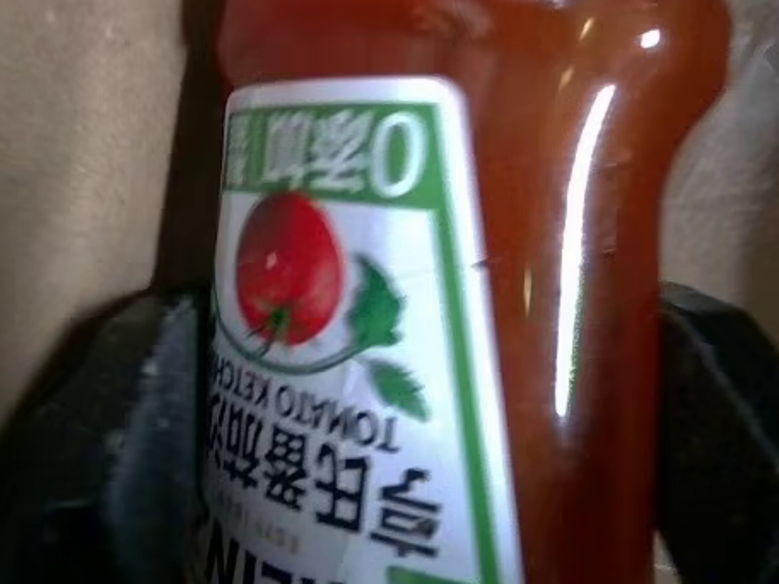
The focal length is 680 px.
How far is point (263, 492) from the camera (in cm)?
7.3
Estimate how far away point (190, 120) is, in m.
0.099
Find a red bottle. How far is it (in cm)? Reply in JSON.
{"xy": [474, 57], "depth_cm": 6.5}
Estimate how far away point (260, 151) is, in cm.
7.5
